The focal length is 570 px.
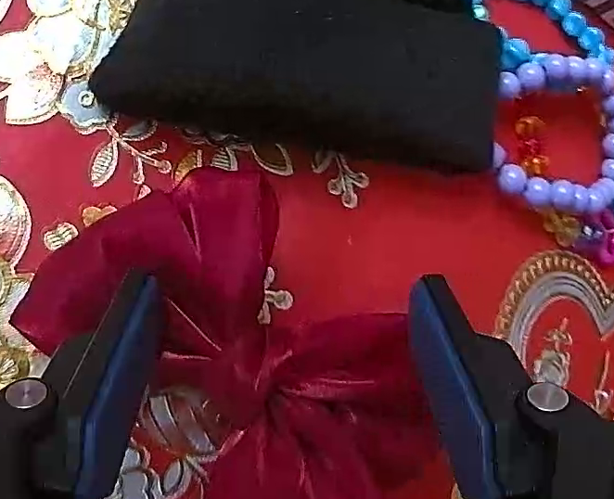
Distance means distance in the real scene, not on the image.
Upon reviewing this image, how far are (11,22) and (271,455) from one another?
126 millimetres

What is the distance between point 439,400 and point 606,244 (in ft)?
0.392

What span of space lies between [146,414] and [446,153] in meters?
0.101

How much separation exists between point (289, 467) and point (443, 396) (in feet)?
0.134

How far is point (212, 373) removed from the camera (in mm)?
121

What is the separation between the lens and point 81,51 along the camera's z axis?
0.135 metres

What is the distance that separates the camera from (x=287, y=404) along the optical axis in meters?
0.121

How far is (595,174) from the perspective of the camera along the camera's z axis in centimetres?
18.8

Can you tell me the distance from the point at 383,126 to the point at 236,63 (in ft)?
0.131

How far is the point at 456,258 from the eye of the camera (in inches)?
6.46

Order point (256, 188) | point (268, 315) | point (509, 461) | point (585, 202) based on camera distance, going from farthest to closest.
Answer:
point (585, 202)
point (268, 315)
point (256, 188)
point (509, 461)

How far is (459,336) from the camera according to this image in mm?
99

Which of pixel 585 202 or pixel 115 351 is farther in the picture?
pixel 585 202

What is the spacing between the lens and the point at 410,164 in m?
0.158

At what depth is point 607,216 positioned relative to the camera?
0.597ft

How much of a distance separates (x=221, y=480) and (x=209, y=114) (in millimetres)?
84

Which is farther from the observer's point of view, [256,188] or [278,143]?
[278,143]

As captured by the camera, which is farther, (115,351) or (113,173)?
(113,173)

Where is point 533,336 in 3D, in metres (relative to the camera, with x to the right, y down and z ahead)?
(0.071, 0.029, 0.170)

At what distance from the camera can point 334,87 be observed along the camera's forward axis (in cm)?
13.0

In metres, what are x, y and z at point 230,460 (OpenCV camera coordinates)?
(-0.016, 0.048, 0.121)

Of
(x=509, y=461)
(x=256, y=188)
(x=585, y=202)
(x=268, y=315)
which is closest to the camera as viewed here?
(x=509, y=461)

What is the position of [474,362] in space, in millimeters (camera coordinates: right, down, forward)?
(28, 20, 93)
